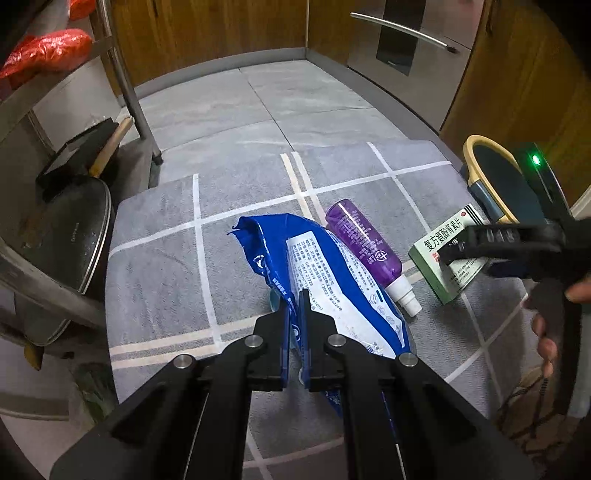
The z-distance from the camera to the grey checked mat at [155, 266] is 205 millimeters.
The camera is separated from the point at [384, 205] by 248 millimeters.
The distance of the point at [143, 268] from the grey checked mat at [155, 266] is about 16 millimeters.
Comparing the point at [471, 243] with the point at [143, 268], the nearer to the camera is the point at [471, 243].
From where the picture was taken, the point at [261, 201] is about 246 millimeters away.
